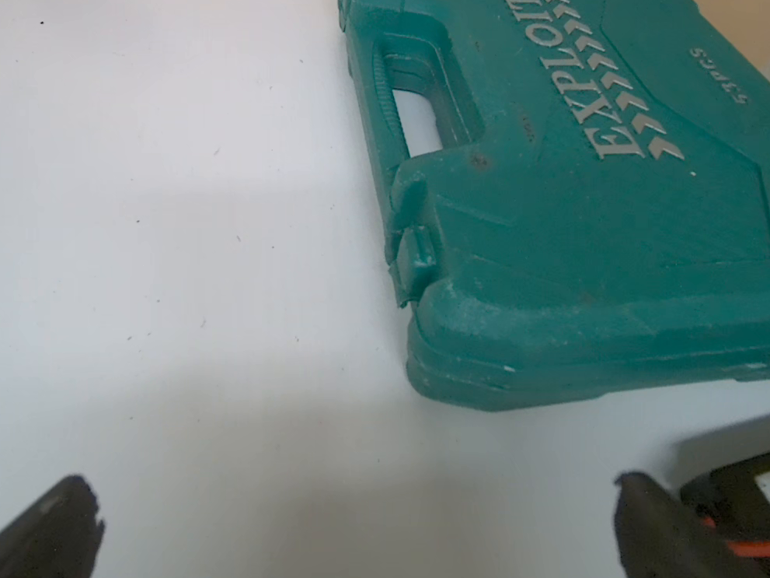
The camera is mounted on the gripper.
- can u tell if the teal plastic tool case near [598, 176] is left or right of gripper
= right
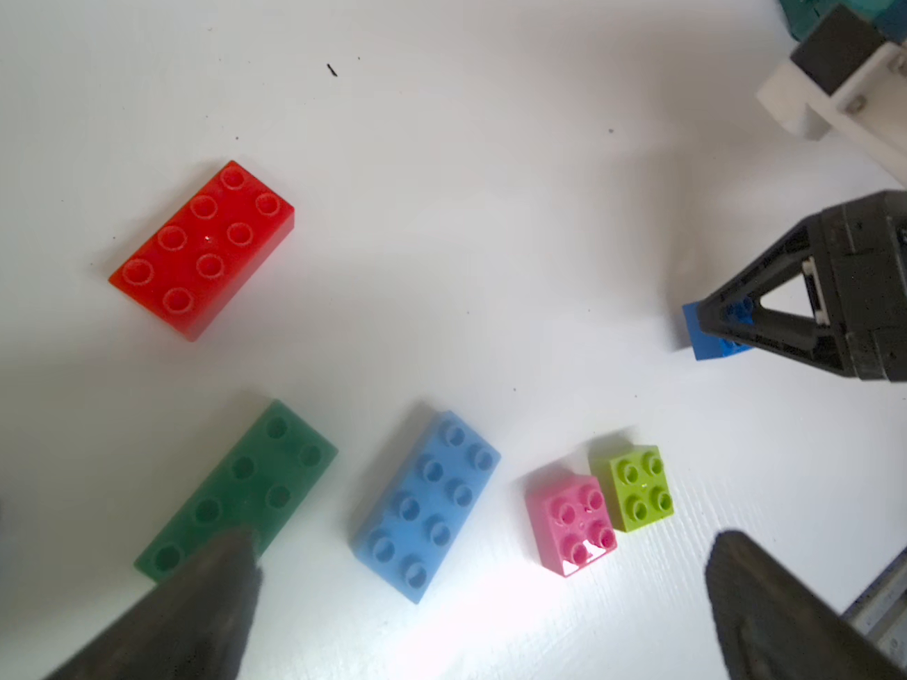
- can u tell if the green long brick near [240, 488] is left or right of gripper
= left
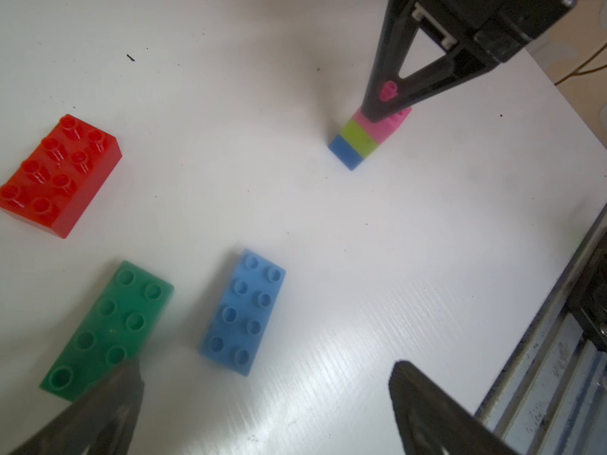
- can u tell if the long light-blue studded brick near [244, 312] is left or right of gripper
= left
